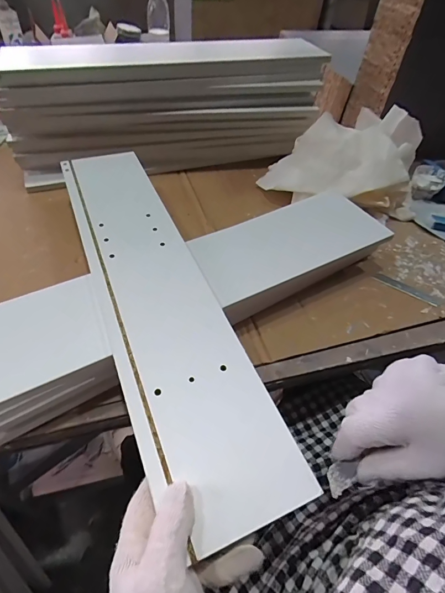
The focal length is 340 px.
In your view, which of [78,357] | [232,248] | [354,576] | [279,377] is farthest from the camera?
[232,248]

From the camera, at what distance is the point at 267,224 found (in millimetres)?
499

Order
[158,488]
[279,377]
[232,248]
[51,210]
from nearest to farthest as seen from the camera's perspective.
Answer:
[158,488] < [279,377] < [232,248] < [51,210]

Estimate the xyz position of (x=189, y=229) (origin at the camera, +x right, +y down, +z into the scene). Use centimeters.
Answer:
(-5.6, -11.3, 57.6)

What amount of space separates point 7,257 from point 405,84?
3.191ft

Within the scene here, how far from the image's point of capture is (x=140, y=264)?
40.9cm

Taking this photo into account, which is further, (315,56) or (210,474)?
(315,56)

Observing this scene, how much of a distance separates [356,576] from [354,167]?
0.568 metres

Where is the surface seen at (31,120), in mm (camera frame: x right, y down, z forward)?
(-323, -299, 570)

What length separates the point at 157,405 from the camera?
29.7cm

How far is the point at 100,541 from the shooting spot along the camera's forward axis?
0.963m

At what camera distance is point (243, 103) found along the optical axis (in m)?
0.612

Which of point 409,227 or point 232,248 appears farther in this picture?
point 409,227

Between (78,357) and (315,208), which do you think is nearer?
(78,357)

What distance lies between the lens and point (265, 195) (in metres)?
0.645

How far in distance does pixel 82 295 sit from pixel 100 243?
0.080 meters

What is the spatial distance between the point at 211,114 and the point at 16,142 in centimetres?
34.6

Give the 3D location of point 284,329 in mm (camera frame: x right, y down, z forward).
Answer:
(81, 42, 450)

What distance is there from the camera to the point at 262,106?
62.3 cm

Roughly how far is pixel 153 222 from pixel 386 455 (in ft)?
1.212

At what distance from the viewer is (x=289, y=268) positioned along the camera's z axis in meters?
0.441

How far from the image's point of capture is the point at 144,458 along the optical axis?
0.884ft

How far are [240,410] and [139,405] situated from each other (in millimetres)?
89
